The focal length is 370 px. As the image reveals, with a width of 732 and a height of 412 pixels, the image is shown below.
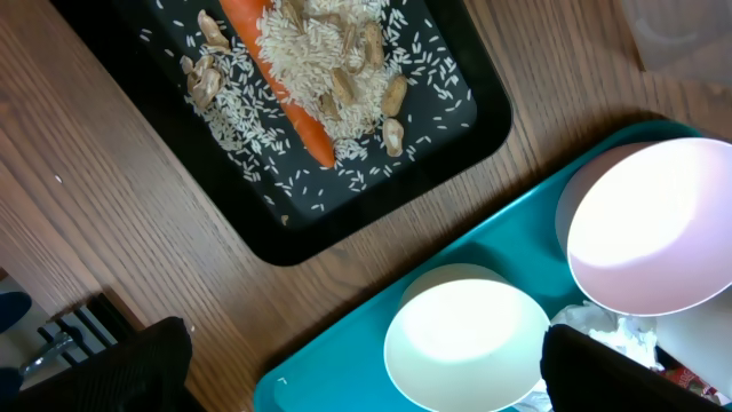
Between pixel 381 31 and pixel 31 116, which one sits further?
pixel 31 116

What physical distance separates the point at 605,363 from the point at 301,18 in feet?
0.705

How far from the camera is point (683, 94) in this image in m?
0.245

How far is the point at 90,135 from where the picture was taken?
0.265 m

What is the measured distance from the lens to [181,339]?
0.091m

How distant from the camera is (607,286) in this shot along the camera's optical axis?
10.28 inches

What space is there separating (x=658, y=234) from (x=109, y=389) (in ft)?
1.083

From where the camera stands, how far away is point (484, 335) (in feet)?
1.002

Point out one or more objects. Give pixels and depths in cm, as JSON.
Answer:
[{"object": "black tray", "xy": [459, 149], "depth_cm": 25.6}, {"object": "carrot", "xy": [310, 134], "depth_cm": 24.3}]

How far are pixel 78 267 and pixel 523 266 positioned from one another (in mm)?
361

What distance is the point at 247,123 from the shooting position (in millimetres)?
256

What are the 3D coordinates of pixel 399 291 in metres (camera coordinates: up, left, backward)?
(-0.067, -0.026, -0.298)

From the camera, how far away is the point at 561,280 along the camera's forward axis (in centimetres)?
29.4

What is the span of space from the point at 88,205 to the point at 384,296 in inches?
9.49

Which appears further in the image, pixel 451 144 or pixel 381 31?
pixel 451 144

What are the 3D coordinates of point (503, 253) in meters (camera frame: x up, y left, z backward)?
(-0.036, -0.105, -0.286)

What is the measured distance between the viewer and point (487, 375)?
29.5 cm

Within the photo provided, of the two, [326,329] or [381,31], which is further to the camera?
[326,329]
